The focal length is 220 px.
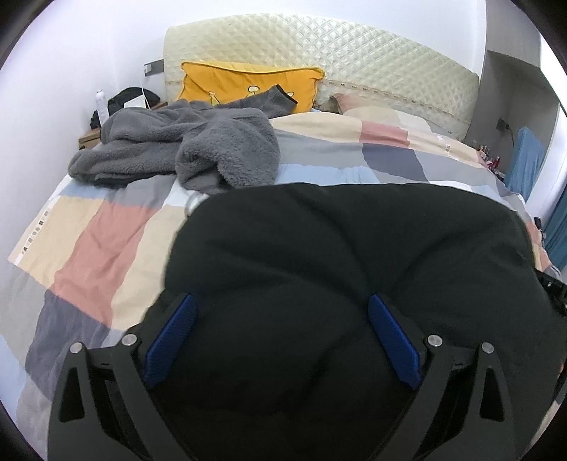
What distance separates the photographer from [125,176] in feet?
1.250

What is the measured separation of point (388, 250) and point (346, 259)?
0.030 meters

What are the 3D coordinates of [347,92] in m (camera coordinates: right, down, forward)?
(0.310, -0.655, 0.830)

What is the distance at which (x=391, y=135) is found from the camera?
560 mm

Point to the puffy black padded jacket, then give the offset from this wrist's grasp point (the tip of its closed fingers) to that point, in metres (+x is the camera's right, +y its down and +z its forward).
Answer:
(354, 255), offset (0.045, -0.021, -0.003)

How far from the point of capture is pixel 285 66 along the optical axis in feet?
2.545

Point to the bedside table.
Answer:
(89, 140)

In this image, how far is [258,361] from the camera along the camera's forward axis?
88mm

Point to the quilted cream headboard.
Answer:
[372,53]

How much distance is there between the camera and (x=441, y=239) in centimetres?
12.0

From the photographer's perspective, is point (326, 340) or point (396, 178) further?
point (396, 178)

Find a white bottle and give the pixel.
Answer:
[102, 103]

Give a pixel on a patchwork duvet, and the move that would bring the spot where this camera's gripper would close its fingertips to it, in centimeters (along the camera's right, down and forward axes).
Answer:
[106,227], offset (-29.7, -4.3, 15.3)

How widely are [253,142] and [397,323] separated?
38.7 cm

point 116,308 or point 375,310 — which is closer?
point 375,310

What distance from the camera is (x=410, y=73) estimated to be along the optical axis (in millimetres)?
706

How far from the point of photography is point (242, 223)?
0.438 feet

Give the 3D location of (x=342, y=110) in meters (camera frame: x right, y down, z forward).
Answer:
(0.255, -0.507, 0.777)

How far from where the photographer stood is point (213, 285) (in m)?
0.116

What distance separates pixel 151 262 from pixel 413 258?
0.930 feet

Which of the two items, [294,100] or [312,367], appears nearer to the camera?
[312,367]

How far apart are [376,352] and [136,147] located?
1.821ft

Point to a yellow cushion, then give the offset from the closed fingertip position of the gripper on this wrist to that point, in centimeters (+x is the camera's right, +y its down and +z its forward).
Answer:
[248,85], offset (-13.5, -64.1, 61.5)
